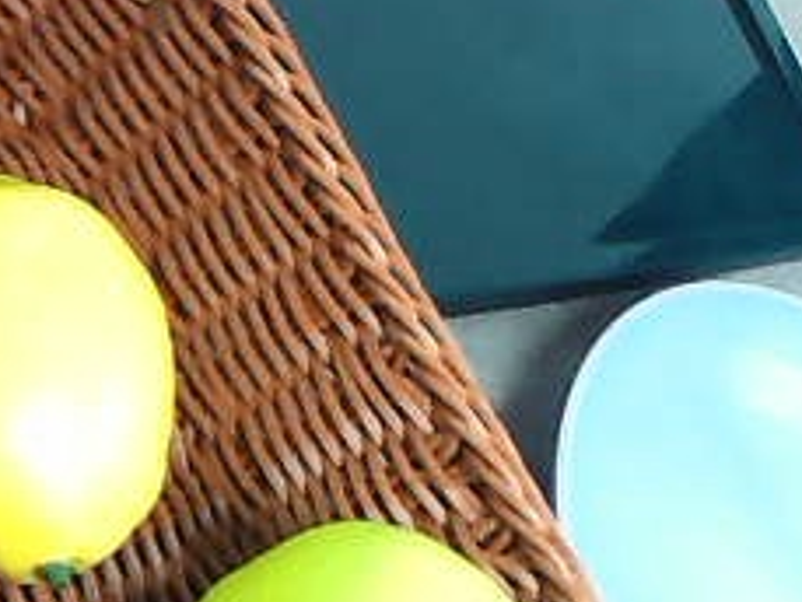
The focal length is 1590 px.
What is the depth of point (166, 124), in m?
0.35
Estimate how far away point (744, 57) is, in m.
0.57
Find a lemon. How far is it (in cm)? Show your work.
Position in the image: (15, 372)
Edge pixels: (12, 180), (12, 579)
Size in the image = 579 − 180 = 399 px
Actual size ≈ 7.3 cm
Depth = focal length × actual size / size in the image = 1590 × 7.3 / 399 = 29.1 cm
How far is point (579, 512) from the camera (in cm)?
42.4
